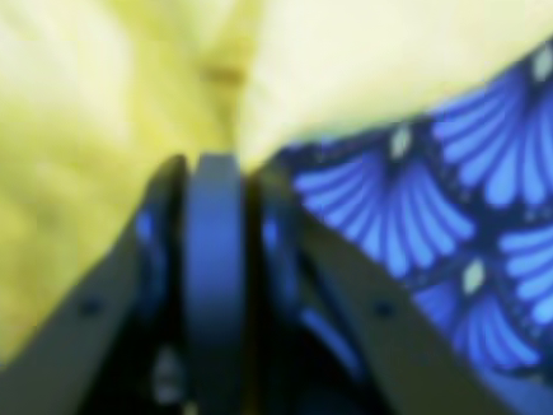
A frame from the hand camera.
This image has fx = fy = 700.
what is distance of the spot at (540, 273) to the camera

5.0 inches

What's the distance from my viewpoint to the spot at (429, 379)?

2.8 inches

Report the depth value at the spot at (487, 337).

5.1 inches

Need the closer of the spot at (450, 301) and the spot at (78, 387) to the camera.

The spot at (78, 387)

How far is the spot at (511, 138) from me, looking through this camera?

5.1 inches

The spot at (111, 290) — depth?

3.4 inches

